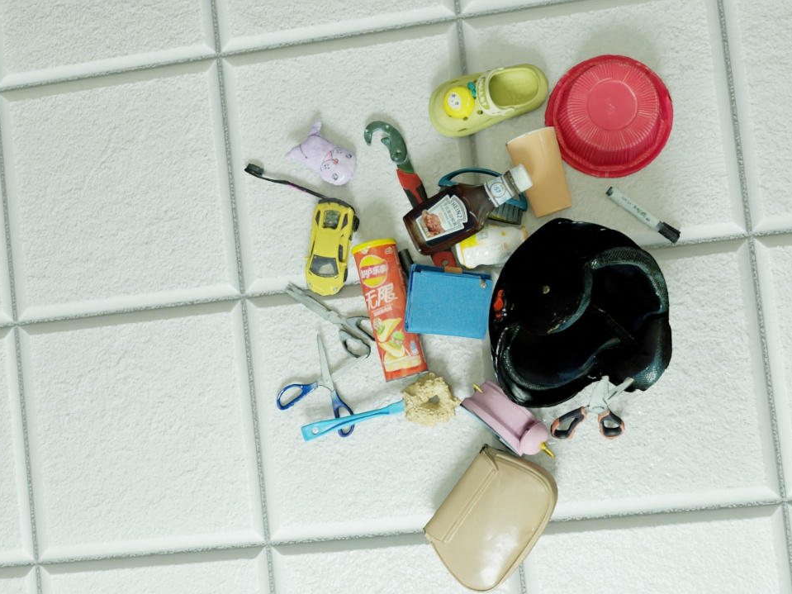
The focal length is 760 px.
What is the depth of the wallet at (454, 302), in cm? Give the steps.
Opposite edges: (407, 296), (490, 306)
True size ≈ 12.8 cm
Size in pixels = √((490 − 407)² + (306 − 296)²) = 84 px
Depth = focal length × true size ÷ size in pixels = 760 × 12.8 ÷ 84 = 115.8 cm
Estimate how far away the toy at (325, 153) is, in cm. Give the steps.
Opposite edges: (303, 141), (348, 181)
True size ≈ 9.7 cm
Size in pixels = √((348 − 303)² + (181 − 141)²) = 60 px
Depth = focal length × true size ÷ size in pixels = 760 × 9.7 ÷ 60 = 122.9 cm
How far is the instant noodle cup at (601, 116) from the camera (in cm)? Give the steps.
Opposite edges: (544, 116), (673, 116)
True size ≈ 19.4 cm
Size in pixels = 673 − 544 = 129 px
Depth = focal length × true size ÷ size in pixels = 760 × 19.4 ÷ 129 = 114.3 cm
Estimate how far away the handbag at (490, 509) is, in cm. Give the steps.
Opposite edges: (533, 462), (451, 575)
True size ≈ 20.8 cm
Size in pixels = √((533 − 451)² + (575 − 462)²) = 140 px
Depth = focal length × true size ÷ size in pixels = 760 × 20.8 ÷ 140 = 112.9 cm
